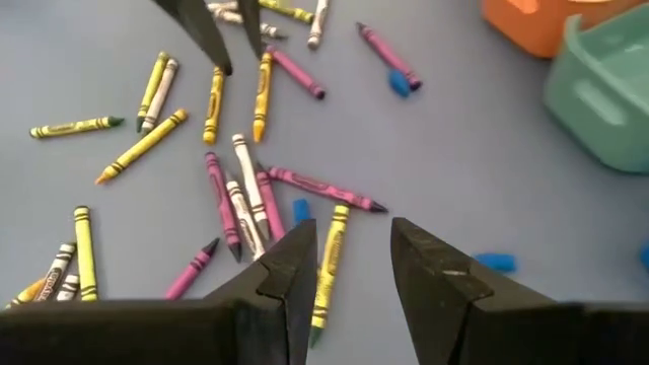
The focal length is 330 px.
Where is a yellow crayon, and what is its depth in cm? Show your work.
Pixel: (160, 131)
Opposite edges: (95, 183), (186, 111)
Size in pixels = √((186 - 95)² + (183 - 111)²) = 116 px
Physical size ≈ 9.4 cm
Distance = focal length × physical size / size in pixels = 330 × 9.4 / 116 = 26.7 cm
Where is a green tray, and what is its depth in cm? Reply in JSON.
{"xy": [595, 96], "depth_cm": 18.8}
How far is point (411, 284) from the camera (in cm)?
8.7
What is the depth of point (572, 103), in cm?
20.8
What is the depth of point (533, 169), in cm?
22.2
